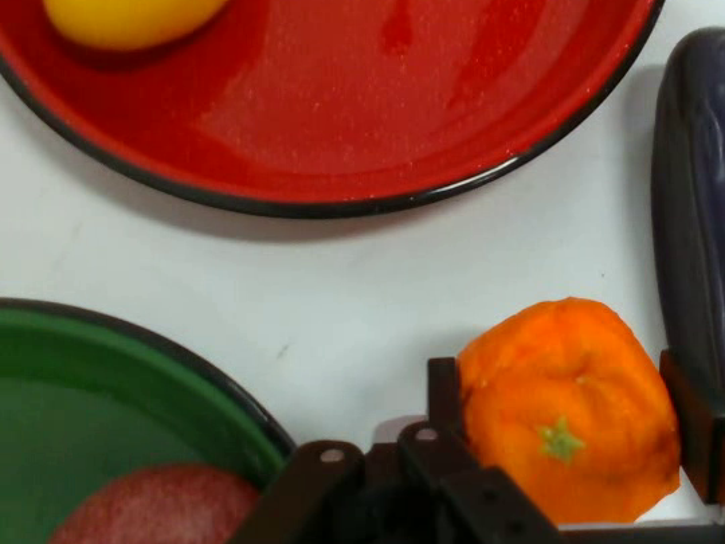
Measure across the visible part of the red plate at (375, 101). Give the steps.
True span: about 17.7 cm
Opposite edges: (20, 99), (606, 99)
Span in the image = 606 - 20 = 586 px
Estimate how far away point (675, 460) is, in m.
0.18
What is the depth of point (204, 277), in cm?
26.2
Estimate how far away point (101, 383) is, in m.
0.23
